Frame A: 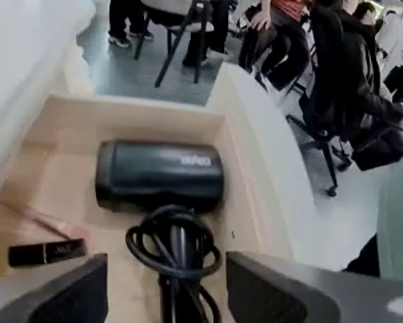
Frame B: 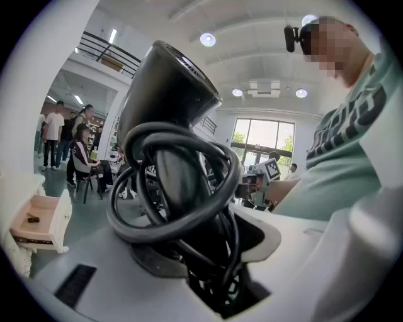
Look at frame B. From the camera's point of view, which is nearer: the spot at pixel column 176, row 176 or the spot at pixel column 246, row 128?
the spot at pixel column 176, row 176
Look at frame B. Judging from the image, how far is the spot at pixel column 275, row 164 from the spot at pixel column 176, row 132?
34.6 centimetres
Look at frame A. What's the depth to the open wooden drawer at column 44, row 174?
19.1 centimetres
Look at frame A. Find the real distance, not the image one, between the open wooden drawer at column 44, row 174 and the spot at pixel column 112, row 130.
9.9 centimetres
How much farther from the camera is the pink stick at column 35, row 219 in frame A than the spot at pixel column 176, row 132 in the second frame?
8.8 centimetres
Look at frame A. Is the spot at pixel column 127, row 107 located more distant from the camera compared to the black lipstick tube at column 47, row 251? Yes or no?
yes
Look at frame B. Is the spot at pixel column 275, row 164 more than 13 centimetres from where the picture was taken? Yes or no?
yes
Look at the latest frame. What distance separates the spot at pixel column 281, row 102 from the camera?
369.0 centimetres
